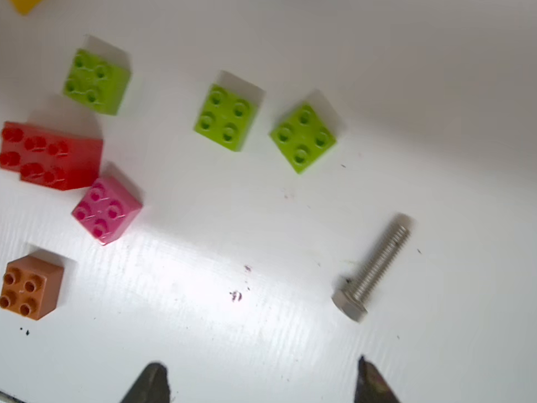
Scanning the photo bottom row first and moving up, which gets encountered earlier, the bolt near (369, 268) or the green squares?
The bolt
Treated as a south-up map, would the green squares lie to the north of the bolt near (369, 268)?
No
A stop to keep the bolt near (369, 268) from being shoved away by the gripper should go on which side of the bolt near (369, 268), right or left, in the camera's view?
Right
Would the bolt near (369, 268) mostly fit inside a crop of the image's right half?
Yes
